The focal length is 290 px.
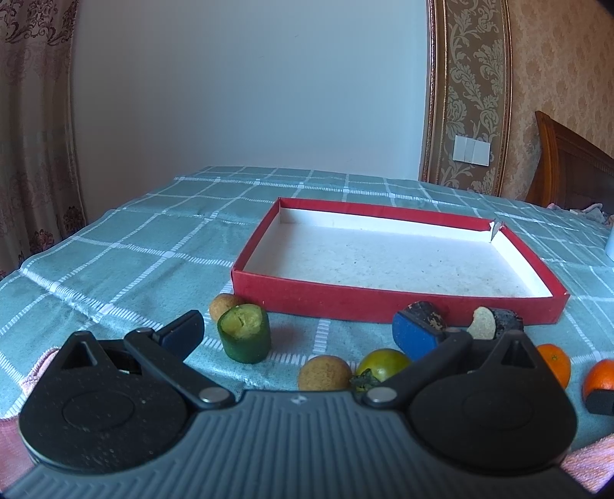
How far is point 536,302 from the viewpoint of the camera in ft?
0.59

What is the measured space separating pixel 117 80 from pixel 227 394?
106.7cm

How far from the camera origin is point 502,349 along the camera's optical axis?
74 millimetres

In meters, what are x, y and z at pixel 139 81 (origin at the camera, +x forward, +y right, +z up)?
(0.733, -0.529, 0.540)

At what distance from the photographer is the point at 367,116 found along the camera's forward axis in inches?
32.91

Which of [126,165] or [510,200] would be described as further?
[126,165]

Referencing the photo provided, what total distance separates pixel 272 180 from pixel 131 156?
0.60 m

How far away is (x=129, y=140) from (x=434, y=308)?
1.00 m

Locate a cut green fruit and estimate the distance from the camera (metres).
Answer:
(244,332), 0.164 metres

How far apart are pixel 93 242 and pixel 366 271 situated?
0.35 meters

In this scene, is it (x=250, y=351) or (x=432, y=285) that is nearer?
(x=250, y=351)

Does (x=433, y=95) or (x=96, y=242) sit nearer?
(x=96, y=242)

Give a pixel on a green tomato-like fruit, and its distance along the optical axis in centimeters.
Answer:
[383,366], 13.9 centimeters

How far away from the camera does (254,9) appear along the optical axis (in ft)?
2.23

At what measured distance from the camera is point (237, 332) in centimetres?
16.5

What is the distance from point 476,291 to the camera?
0.25 meters

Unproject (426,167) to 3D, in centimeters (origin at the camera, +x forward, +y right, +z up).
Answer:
(85.6, 42.0, 24.9)

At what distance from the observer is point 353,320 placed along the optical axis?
0.695 feet

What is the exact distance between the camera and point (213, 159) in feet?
2.88
